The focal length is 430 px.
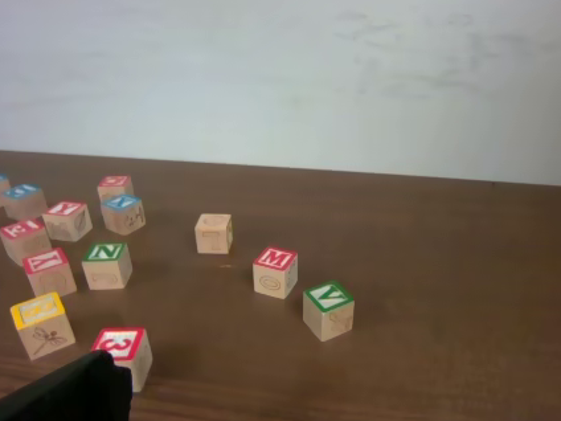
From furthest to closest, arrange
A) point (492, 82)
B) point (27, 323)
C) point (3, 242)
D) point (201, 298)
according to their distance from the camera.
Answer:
point (492, 82) → point (3, 242) → point (201, 298) → point (27, 323)

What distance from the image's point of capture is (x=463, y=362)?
30.6 cm

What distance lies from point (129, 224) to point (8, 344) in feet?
0.545

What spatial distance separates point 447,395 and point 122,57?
1.849ft

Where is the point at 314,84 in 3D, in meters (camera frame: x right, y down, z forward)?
(0.046, -0.168, 0.572)

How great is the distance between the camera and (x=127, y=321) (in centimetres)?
36.1

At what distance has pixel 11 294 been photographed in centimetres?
39.5

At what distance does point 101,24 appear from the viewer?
0.586 m

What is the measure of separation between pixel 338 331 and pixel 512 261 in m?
0.216

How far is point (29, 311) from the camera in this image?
12.88 inches

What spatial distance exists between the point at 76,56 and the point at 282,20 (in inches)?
11.29

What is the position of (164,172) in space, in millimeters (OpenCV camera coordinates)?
(-159, -52, 622)

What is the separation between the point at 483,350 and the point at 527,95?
0.371 metres

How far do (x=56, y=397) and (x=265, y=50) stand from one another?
544mm

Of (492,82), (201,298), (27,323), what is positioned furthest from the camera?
(492,82)

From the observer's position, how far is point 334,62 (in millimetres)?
555

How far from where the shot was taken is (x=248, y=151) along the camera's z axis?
636 millimetres

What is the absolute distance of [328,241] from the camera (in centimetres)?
45.9

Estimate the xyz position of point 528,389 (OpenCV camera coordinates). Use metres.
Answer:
(0.175, 0.127, 0.281)

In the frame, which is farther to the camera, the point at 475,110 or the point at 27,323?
the point at 475,110

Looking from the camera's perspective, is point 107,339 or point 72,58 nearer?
point 107,339

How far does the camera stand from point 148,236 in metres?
0.475

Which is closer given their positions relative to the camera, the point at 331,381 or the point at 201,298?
the point at 331,381
